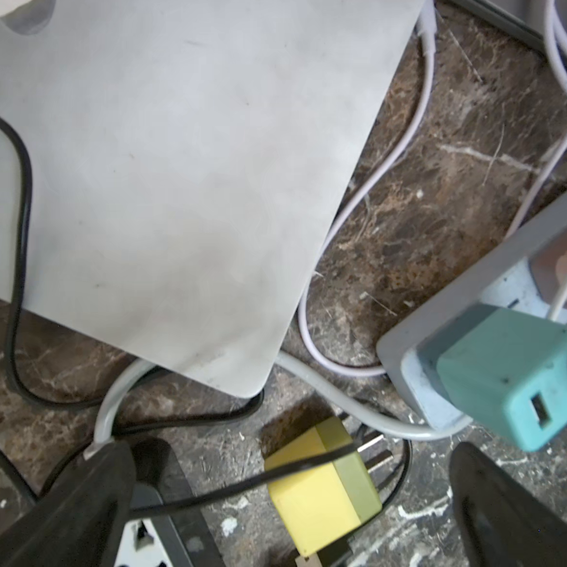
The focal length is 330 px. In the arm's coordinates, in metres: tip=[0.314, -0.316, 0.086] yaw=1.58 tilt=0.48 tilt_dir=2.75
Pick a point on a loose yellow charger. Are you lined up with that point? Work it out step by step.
Loose yellow charger: pixel (323, 494)
Spot straight below the gripper: (263, 391)
Offset right in the picture ≈ 0.026 m
Offset up in the picture ≈ -0.044 m
Picture right, in the arm's axes = (cos(yaw), sin(yaw)) = (cos(1.58), sin(1.58)) = (-0.009, 1.000)
Picture up, in the arm's axes = (-sin(yaw), cos(yaw)) = (-1.000, -0.009)
Move = offset right · picture right + offset up · picture up = 0.026 · (-0.009, 1.000) + (-0.044) · (-1.000, -0.009) = (0.044, 0.026) m
Target = tip + move = (0.314, -0.316) + (0.044, 0.026) = (0.358, -0.290) m
Length of the move = √(0.044² + 0.026²) = 0.051 m
Lined up (within 0.02 m)? 0.051 ≥ 0.02, so no
